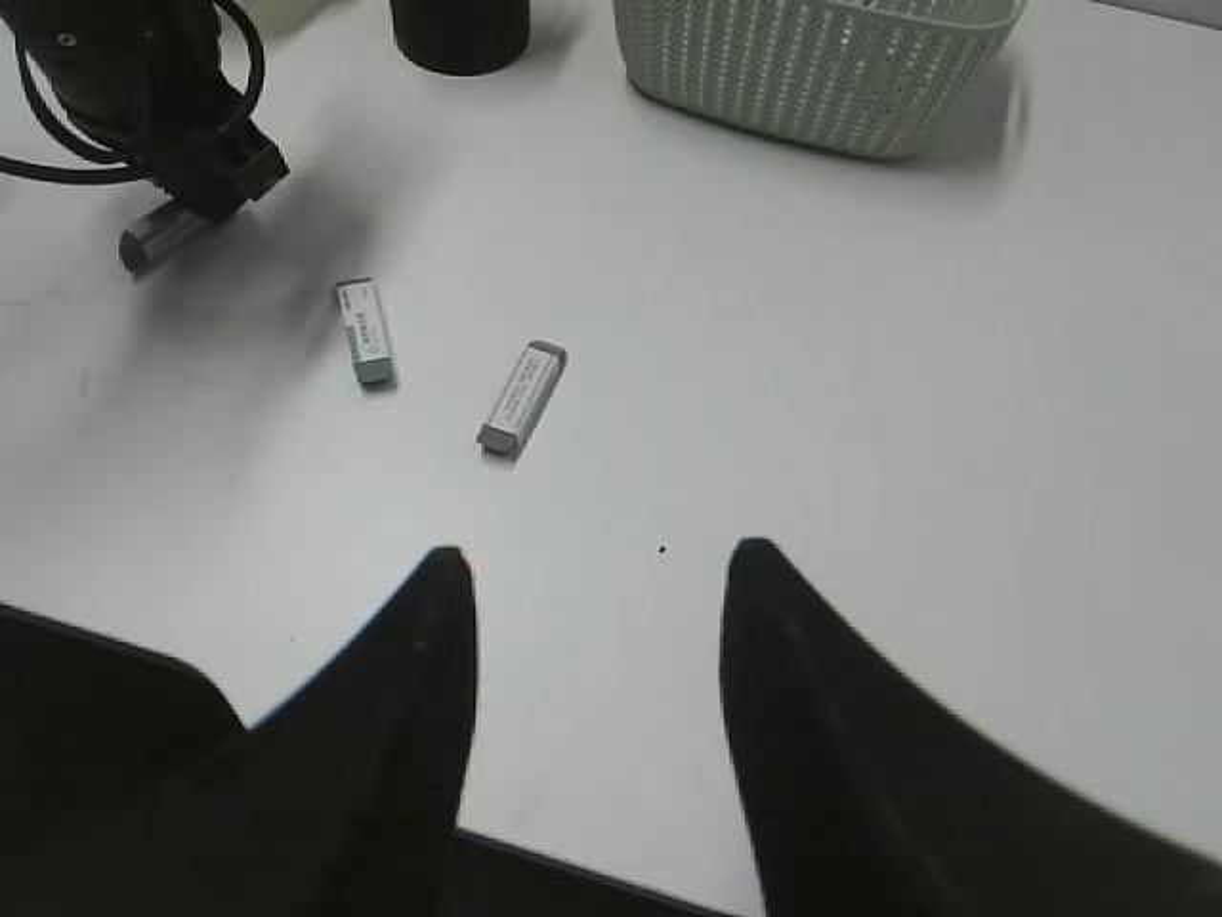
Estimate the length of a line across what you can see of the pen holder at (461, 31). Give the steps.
Real size ≈ 7.1 cm
Opposite edges: (396, 38), (529, 38)
Size in pixels = 529 − 396 = 133 px
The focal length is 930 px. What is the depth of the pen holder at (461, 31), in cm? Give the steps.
Depth = focal length × real size ÷ size in pixels = 930 × 7.1 ÷ 133 = 49.6 cm
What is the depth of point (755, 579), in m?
0.11
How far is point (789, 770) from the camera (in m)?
0.09
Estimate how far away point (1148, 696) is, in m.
0.34
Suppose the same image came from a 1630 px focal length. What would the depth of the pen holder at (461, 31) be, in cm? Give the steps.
Depth = focal length × real size ÷ size in pixels = 1630 × 7.1 ÷ 133 = 87.0 cm
